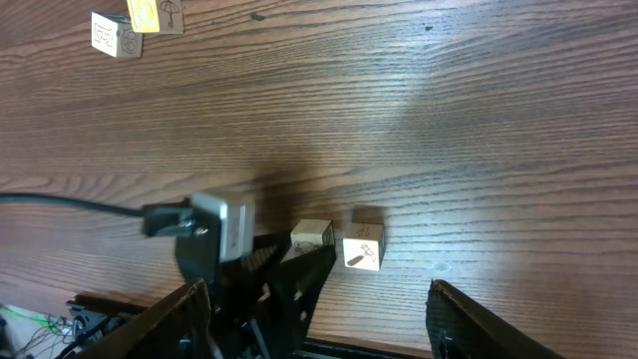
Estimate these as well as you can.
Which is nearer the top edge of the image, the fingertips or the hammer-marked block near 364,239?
the hammer-marked block near 364,239

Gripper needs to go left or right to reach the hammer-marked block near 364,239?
right

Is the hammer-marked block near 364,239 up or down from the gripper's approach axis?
down

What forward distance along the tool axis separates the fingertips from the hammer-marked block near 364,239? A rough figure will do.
about 151 millimeters

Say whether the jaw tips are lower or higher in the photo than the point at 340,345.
higher

